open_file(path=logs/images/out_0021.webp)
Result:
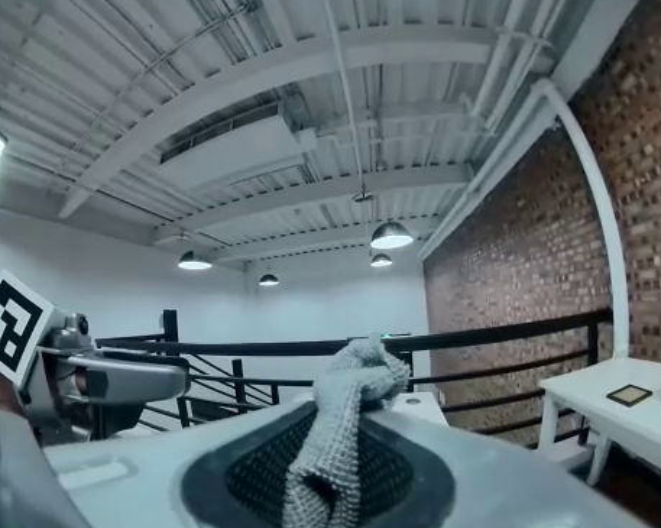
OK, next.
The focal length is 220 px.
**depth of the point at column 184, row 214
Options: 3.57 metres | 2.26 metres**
3.57 metres

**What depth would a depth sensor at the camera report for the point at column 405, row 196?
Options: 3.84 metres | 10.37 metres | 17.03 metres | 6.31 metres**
3.84 metres

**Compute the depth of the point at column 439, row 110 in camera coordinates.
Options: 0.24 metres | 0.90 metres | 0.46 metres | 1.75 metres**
1.75 metres

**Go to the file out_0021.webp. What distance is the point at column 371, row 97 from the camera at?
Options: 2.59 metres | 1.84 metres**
1.84 metres

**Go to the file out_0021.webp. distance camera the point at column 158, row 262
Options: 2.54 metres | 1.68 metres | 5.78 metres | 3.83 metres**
3.83 metres

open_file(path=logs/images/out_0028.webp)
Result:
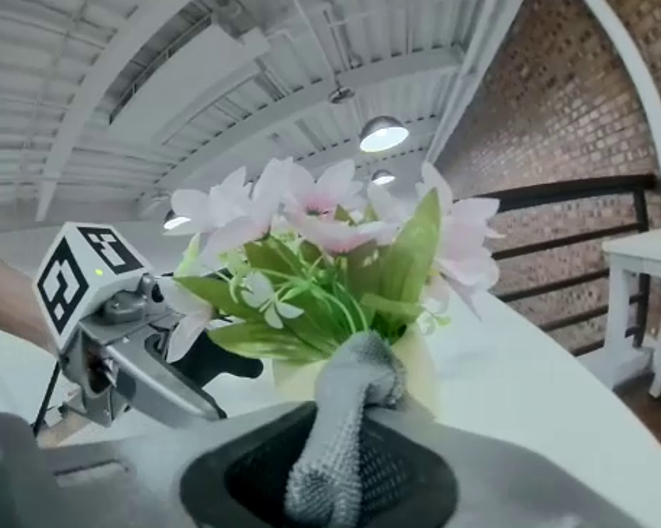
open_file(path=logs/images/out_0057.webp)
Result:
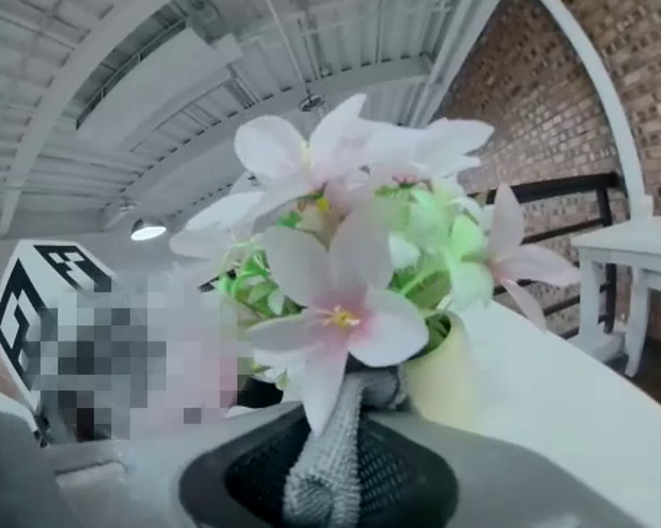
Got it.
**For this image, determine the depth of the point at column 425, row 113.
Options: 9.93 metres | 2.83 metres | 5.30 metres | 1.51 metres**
2.83 metres

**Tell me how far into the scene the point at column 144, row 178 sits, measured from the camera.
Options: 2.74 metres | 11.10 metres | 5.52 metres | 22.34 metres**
2.74 metres

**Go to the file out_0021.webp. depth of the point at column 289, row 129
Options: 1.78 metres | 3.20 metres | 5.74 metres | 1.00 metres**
1.78 metres

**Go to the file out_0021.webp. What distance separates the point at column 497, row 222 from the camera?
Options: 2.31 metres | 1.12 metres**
2.31 metres

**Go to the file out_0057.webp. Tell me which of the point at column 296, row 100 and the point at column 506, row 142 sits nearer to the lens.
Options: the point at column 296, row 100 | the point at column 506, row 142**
the point at column 506, row 142

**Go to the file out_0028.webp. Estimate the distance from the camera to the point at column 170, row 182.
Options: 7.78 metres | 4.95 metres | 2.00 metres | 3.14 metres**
3.14 metres

